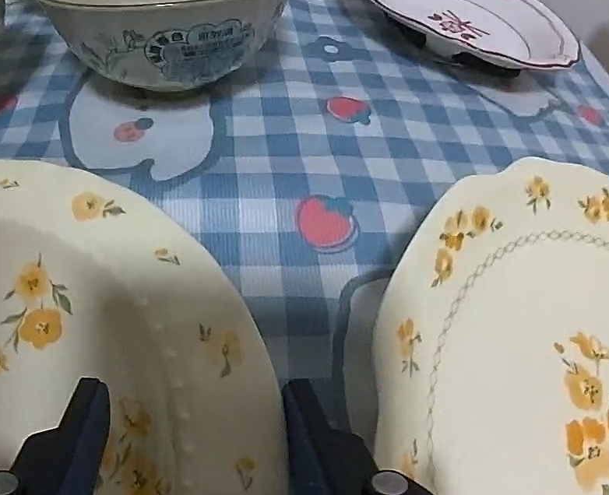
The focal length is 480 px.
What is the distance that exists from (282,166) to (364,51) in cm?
12.4

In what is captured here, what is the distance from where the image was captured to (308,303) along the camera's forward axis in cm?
16.7

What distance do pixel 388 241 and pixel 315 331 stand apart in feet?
0.167

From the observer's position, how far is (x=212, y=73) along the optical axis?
20.2cm

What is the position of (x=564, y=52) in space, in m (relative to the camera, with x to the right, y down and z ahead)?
(0.187, -0.132, 0.277)

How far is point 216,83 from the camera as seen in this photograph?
24.0 centimetres

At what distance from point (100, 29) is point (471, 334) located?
6.90 inches

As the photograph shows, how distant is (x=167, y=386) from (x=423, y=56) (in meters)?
0.261

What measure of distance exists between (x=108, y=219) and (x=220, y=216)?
2.15 inches

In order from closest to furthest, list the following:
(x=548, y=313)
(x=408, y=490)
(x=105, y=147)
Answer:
(x=408, y=490)
(x=548, y=313)
(x=105, y=147)

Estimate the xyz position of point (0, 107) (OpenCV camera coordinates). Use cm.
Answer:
(-16.0, -8.0, 21.4)

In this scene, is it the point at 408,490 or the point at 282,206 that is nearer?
the point at 408,490

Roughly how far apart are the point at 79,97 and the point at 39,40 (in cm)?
8.7

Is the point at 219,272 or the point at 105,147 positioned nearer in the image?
the point at 219,272

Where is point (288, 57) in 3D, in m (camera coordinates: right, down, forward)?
(-0.005, -0.109, 0.262)

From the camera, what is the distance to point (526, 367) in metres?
0.156

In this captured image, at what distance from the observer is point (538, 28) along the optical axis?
1.030ft

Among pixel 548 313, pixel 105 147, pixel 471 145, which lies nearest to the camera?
pixel 548 313

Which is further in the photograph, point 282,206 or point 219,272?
point 282,206

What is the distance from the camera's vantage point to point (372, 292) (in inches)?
6.87

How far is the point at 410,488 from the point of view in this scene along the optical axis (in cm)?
7.9

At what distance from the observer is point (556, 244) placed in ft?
0.599

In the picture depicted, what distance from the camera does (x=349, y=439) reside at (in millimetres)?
96
